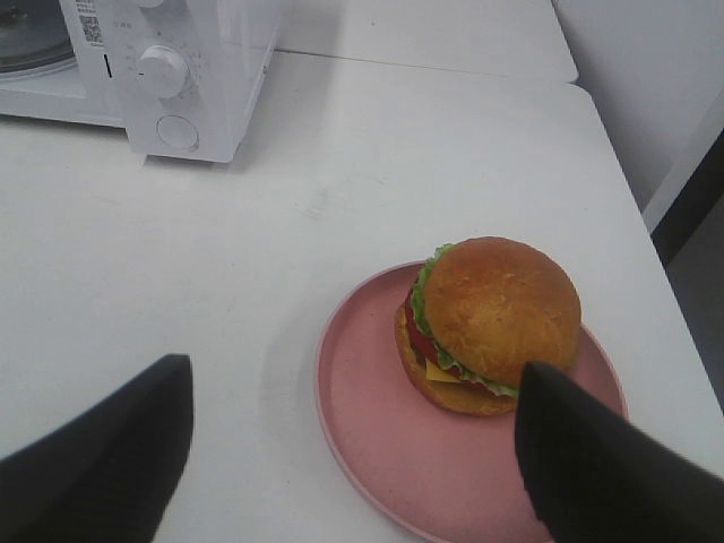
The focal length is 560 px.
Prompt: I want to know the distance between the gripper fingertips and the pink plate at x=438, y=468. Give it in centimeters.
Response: 25.5

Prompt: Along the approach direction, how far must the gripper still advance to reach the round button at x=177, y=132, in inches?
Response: 15.8

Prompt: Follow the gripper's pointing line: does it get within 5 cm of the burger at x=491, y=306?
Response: nope

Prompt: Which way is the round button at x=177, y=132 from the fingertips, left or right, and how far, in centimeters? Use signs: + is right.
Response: -15.3

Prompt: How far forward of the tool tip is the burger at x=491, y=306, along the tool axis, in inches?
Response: 7.6

